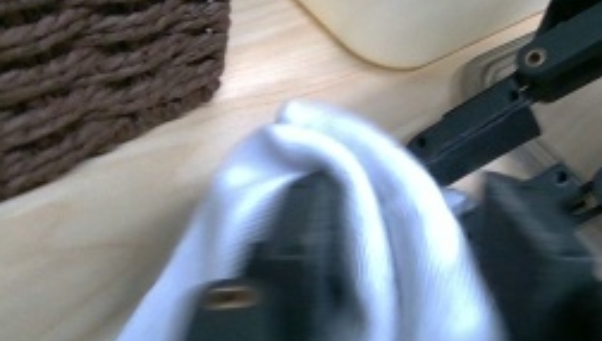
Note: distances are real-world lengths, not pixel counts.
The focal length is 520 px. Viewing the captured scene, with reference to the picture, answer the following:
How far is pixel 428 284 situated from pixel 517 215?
0.76 inches

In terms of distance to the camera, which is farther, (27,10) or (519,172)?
(519,172)

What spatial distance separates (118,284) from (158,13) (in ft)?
0.225

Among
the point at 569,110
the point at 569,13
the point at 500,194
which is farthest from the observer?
the point at 569,110

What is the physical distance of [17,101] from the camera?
0.124m

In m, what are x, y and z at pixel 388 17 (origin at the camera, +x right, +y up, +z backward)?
(0.031, 0.054, -0.182)

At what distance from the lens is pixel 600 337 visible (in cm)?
6.2

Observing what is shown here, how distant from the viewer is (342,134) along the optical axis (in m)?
0.118

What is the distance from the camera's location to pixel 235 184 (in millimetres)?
120

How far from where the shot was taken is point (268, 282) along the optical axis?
0.073 m

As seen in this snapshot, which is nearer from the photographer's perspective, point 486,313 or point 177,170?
point 486,313

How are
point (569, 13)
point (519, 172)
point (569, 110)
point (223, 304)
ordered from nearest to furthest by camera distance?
point (223, 304) → point (569, 13) → point (519, 172) → point (569, 110)

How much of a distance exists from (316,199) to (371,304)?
0.021 meters

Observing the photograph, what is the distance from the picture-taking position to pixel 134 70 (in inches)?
5.50

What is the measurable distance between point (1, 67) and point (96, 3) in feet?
0.079

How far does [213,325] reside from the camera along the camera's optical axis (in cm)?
6.3

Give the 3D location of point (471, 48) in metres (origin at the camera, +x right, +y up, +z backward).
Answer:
(0.075, 0.053, -0.219)

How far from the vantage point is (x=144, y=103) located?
0.149m

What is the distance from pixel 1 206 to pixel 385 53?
0.433 ft

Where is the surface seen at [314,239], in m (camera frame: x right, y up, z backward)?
(0.002, -0.011, -0.079)

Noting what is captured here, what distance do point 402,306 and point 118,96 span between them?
0.308ft

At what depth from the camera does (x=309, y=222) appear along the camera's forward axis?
8.4 cm

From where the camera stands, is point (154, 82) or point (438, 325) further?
point (154, 82)
